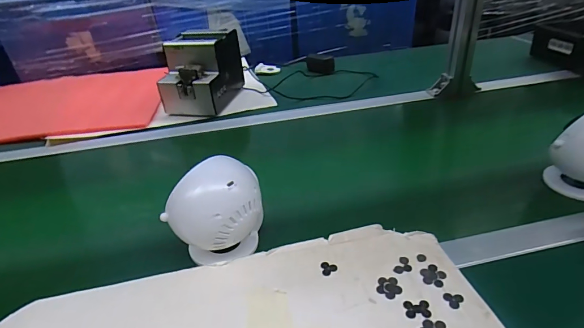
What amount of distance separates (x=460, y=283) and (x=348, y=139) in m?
0.876

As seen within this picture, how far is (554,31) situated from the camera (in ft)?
3.067

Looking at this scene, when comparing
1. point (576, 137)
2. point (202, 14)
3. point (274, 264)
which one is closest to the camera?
point (274, 264)

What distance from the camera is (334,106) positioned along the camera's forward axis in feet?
2.734

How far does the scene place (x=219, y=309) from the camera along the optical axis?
0.388m

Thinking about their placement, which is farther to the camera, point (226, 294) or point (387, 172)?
point (387, 172)

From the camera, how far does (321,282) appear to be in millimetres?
406

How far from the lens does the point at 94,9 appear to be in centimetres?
101.5

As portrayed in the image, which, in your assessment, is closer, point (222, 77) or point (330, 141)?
point (222, 77)

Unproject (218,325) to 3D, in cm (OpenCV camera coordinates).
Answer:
(-7.5, 16.4, 37.4)

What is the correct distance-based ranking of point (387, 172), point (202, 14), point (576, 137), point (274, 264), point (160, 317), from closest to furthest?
point (160, 317), point (274, 264), point (576, 137), point (202, 14), point (387, 172)

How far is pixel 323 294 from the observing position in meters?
0.393

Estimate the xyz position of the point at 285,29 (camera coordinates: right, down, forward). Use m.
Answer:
(-0.020, -0.425, 1.162)

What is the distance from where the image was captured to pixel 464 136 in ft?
3.031

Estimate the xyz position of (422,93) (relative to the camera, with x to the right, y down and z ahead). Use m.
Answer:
(0.298, -0.162, 0.843)

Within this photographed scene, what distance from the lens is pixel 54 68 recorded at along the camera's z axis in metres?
1.044

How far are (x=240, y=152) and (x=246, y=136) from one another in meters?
0.061

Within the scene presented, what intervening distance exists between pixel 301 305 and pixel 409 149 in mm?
893

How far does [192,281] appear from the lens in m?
0.415

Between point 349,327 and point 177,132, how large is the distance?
56.7 cm

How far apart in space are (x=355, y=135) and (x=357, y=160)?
0.276ft

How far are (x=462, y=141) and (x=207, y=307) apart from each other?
0.776 meters

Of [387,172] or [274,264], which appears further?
[387,172]
